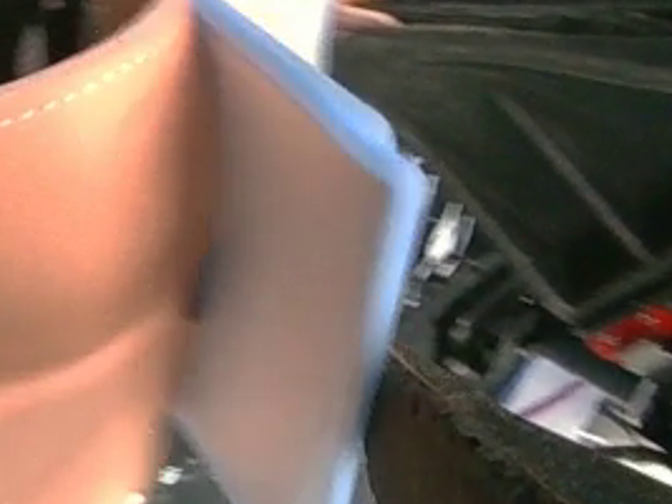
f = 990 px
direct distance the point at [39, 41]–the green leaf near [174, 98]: green leaf not visible
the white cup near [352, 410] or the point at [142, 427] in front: not in the image
